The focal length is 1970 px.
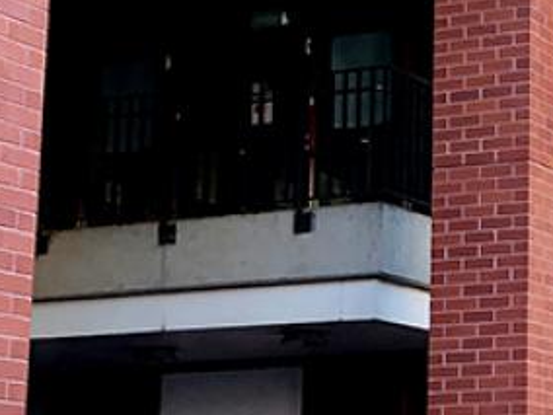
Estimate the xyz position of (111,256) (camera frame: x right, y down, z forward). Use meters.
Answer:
(-1.15, 0.35, 14.57)

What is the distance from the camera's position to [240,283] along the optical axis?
1383 cm

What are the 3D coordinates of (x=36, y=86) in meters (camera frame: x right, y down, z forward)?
(-0.83, -0.42, 7.18)

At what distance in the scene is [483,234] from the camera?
10525mm

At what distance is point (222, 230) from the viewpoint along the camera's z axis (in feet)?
45.9

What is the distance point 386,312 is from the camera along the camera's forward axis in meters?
13.1

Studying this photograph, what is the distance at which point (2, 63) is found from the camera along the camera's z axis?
707cm

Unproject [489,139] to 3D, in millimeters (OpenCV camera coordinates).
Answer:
(1139, -368, 10615)

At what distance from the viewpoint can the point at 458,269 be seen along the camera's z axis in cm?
1059

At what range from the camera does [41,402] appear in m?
17.6

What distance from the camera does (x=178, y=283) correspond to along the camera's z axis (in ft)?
46.5

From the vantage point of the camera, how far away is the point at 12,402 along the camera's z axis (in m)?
6.91

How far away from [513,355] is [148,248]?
15.1 ft
